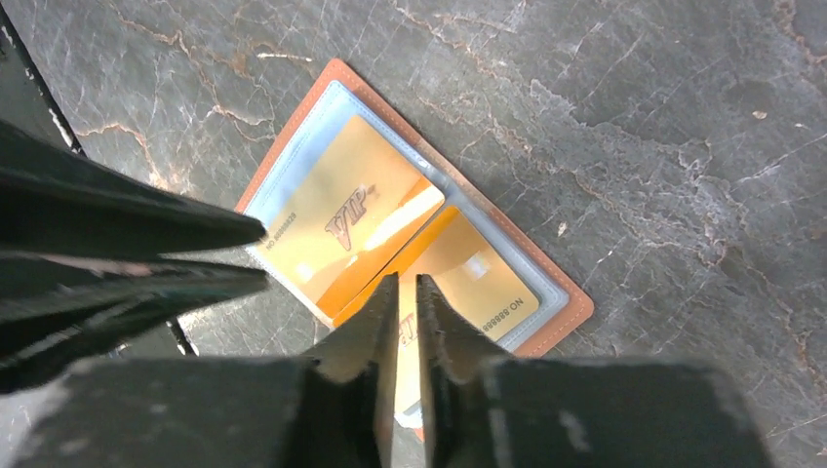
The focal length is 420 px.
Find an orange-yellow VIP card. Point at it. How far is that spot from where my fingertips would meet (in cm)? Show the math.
Where the fingertips would meet: pixel (406, 283), depth ≈ 15.0 cm
Orange-yellow VIP card: pixel (363, 202), depth ≈ 18.8 cm
Ahead = object depth - fingertip depth = 18.8 - 15.0 = 3.8 cm
Right of the fingertips ≈ -2.0 cm
Down from the fingertips ≈ -3.1 cm
Straight-line distance = √(ahead² + right² + down²) = √(3.8² + (-2.0)² + (-3.1)²) = 5.3 cm
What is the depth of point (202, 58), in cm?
22.8
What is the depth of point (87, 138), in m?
0.272
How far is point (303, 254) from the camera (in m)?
0.202
